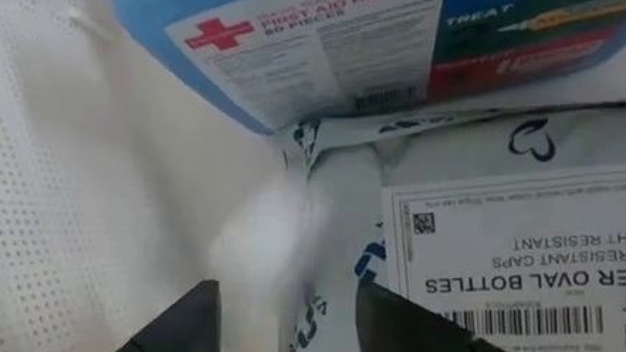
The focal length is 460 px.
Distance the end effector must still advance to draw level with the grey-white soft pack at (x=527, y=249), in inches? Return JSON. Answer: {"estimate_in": 1.9}
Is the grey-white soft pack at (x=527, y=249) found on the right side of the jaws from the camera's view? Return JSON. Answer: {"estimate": true}
